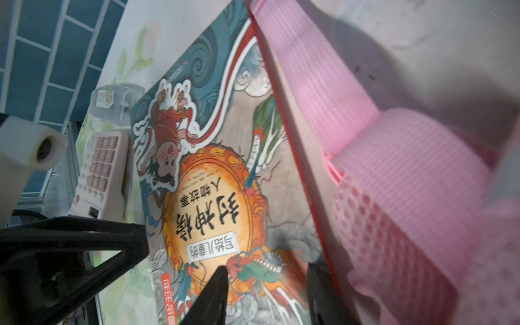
### To give the pink-keyed calculator at column 98, row 201 more sideways clearance from the book at column 226, row 205, which way should the pink-keyed calculator at column 98, row 201 be slid in the image, right or left?
Left.

### Does moving the pink-keyed calculator at column 98, row 201 rightward, as the camera sees it, eat into the gap between it and the book at column 226, row 205?
Yes.

### If a point cloud filter discards everything beyond a cutoff distance, which of the book at column 226, row 205 or the pink-keyed calculator at column 98, row 201 could survive while the other is cut?
The book.

### Is the claim 'the pink-keyed calculator at column 98, row 201 is nearer the camera than the book at column 226, row 205' true?
No.

